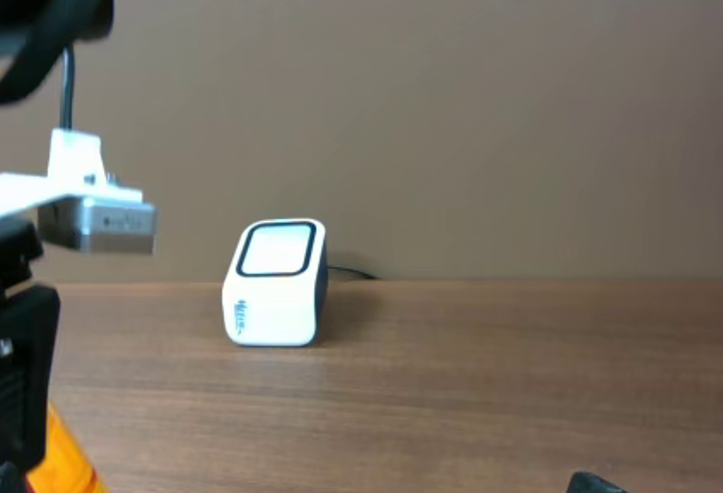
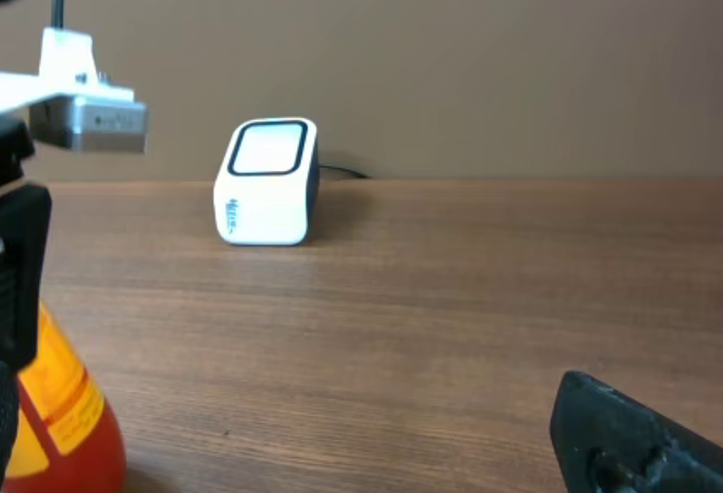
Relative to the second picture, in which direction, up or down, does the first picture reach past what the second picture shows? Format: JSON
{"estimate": "up"}
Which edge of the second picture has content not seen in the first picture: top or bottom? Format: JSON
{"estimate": "bottom"}
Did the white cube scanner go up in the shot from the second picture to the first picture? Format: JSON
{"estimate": "no"}
